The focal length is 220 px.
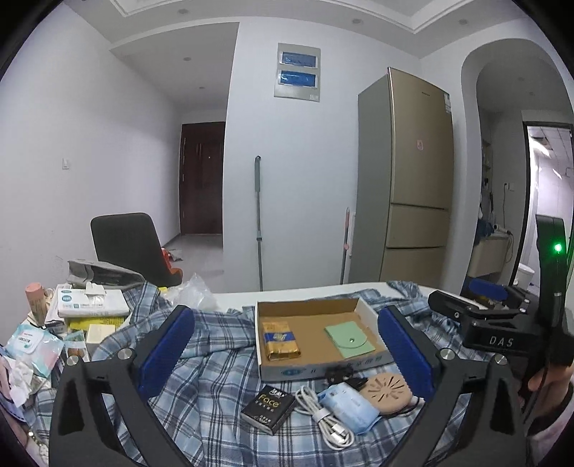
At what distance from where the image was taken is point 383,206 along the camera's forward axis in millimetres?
1176

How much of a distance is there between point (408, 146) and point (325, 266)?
1035mm

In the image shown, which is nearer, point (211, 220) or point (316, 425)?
point (316, 425)

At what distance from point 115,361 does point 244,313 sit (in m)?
0.43

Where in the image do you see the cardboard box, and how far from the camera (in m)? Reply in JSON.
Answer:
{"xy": [312, 370], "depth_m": 0.291}

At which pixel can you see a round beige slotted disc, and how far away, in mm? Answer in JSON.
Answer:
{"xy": [385, 390], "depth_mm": 242}

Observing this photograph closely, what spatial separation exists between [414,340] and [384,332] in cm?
2.6

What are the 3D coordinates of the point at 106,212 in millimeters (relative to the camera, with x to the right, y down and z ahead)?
(-1782, -297, 1623)

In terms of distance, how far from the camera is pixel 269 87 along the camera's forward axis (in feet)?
4.17

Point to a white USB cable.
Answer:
(323, 413)

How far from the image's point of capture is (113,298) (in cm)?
36.3

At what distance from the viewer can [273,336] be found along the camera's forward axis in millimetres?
371

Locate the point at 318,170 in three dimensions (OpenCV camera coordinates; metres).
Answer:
(0.222, -0.502, 1.473)

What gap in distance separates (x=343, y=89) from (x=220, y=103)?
110.46 inches

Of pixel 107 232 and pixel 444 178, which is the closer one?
pixel 107 232

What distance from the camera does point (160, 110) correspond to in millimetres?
2484

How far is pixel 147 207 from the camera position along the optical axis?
2581mm

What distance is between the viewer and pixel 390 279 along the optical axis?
1.21 meters

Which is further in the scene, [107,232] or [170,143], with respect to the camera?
[170,143]

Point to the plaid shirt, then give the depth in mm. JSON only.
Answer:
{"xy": [215, 381], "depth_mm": 274}

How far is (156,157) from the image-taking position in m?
2.67
